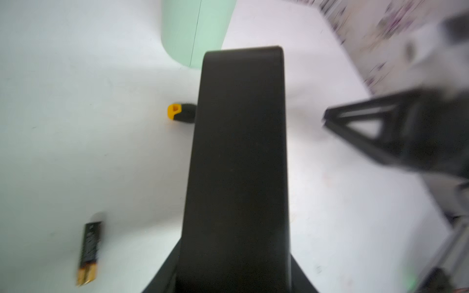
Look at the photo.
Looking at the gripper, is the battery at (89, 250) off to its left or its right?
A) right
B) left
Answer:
B
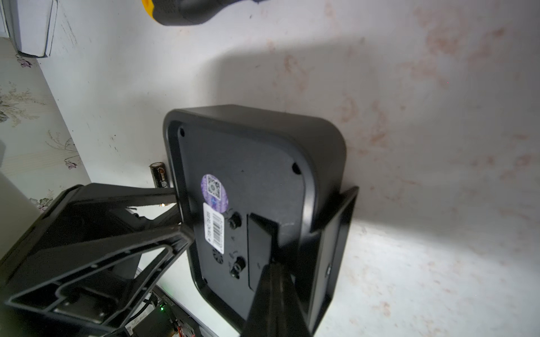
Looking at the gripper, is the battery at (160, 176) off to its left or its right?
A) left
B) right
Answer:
A
